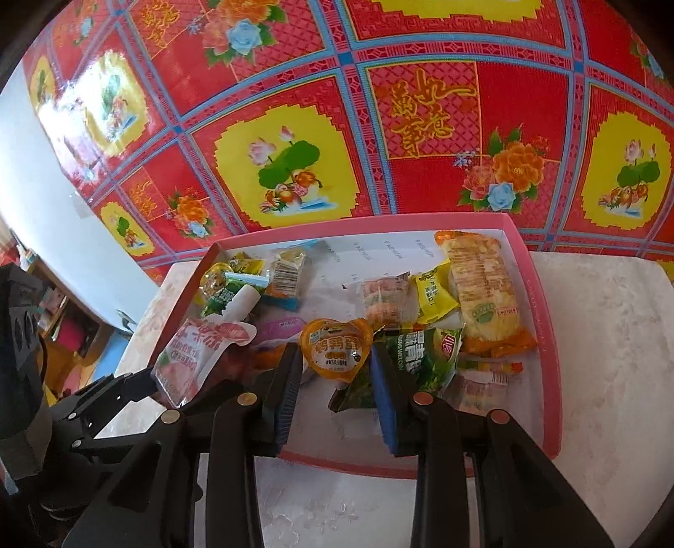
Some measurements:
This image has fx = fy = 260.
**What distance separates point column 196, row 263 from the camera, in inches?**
11.9 in

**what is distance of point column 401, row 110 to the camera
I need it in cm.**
13.0 cm

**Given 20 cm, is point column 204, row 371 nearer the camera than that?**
yes

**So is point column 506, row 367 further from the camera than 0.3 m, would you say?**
no

